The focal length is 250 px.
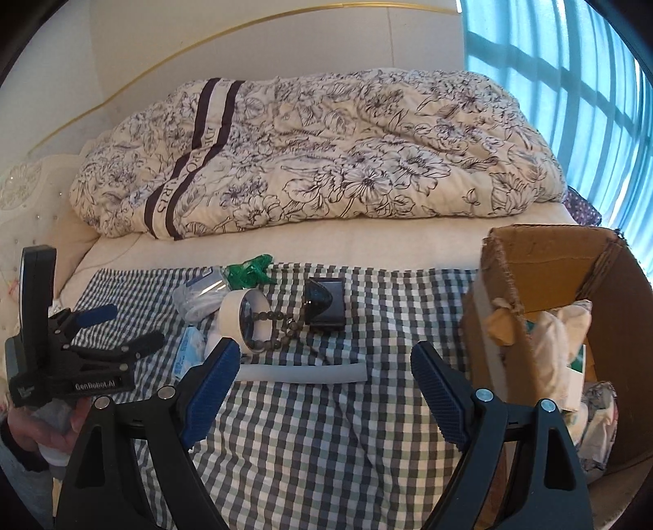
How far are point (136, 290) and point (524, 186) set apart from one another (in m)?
0.787

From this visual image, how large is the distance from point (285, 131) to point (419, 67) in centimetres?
72.0

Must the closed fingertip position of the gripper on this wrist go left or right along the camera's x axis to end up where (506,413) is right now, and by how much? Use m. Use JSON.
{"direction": "right", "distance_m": 0.058}

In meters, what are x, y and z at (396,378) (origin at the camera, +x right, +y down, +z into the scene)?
(0.075, 0.112, 0.248)

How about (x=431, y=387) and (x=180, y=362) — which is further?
(x=180, y=362)

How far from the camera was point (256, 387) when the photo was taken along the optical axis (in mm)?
269

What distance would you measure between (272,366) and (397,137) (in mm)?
520

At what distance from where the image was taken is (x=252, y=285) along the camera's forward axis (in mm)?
369

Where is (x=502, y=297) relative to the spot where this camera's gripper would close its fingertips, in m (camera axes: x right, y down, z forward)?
(0.127, -0.019, 0.022)

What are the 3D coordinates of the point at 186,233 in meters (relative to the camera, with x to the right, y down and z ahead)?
(-0.325, -0.094, 0.516)

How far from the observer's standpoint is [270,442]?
22.0cm

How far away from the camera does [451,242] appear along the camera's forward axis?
1.247 ft

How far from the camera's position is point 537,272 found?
0.660 feet

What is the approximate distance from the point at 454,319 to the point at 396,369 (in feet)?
0.337

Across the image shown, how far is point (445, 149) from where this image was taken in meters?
0.429

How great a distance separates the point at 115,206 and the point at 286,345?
29.77 inches

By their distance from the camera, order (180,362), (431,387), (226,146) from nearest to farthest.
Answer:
(431,387) < (180,362) < (226,146)

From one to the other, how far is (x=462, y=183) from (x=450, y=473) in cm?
42.4

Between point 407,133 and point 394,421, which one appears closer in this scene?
point 394,421

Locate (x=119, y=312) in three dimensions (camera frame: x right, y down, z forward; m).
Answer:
(-0.425, 0.078, 0.385)

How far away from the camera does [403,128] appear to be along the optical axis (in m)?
0.483

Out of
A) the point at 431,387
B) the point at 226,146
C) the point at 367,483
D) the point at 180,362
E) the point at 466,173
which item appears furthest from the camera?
the point at 226,146

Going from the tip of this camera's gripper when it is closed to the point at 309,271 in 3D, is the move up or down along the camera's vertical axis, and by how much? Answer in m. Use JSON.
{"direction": "up", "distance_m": 0.041}

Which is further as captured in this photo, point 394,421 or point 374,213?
point 374,213

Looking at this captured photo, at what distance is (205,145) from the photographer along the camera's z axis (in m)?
0.633

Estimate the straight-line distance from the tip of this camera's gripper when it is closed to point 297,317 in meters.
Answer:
0.211

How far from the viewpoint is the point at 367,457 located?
0.653 ft
